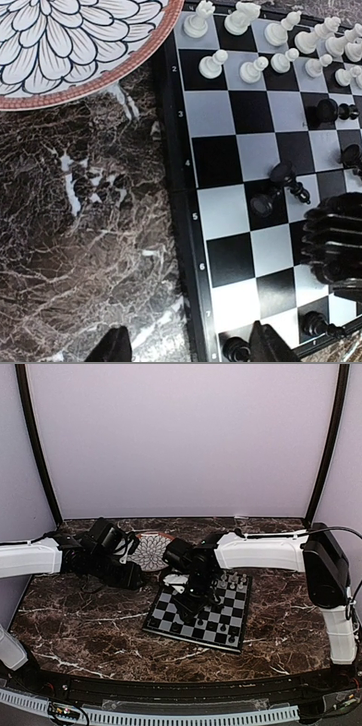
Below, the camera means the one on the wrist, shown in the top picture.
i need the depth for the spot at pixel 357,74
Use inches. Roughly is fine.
about 9 inches
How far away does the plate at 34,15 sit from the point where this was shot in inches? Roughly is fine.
about 7 inches
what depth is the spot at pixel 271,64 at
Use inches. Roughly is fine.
about 9 inches
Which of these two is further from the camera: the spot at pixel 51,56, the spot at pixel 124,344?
the spot at pixel 51,56
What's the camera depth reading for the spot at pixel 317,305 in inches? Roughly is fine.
about 8 inches
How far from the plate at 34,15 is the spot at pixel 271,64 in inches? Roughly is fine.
about 7 inches
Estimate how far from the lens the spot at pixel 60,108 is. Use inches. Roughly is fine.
about 8 inches
